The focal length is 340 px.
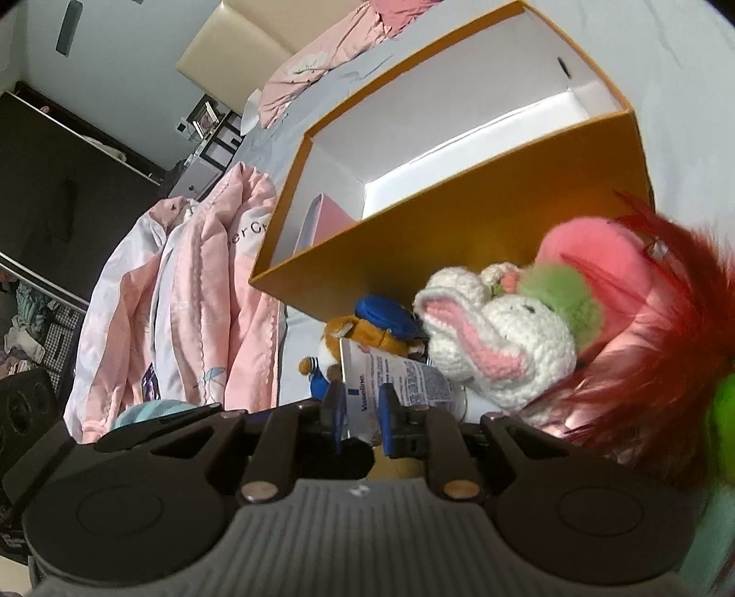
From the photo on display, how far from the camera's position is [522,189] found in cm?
15.3

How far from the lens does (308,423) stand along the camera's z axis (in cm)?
9.3

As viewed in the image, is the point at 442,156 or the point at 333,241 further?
the point at 442,156

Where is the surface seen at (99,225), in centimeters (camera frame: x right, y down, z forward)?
(-159.1, -50.7, 158.8)

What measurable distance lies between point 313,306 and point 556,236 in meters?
0.212

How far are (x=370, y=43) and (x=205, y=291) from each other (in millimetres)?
894

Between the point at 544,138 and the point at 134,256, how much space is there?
63.0 cm

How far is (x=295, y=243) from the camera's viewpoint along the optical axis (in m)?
0.334

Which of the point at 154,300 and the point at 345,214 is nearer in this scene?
the point at 345,214

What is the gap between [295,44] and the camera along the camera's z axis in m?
1.107

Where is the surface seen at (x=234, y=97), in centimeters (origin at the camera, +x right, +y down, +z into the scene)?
(-62.5, -103.3, 136.1)

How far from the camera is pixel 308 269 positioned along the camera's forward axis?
0.251 m

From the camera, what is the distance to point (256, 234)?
0.507 metres

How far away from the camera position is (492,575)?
0.035 meters

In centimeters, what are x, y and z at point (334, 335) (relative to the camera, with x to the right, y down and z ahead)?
(-2.1, 1.9, 24.9)

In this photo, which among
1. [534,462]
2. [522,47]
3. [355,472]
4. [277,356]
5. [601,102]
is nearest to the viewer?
[534,462]

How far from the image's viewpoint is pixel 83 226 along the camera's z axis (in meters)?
1.508

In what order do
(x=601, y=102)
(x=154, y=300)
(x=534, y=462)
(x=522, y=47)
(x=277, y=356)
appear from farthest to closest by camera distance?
(x=154, y=300) > (x=277, y=356) > (x=522, y=47) > (x=601, y=102) > (x=534, y=462)

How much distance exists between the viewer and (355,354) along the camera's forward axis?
5.67 inches

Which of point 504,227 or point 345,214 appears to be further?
point 345,214

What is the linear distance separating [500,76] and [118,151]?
244.7 cm

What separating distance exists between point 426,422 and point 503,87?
0.347 m

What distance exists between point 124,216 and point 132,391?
1.797 m
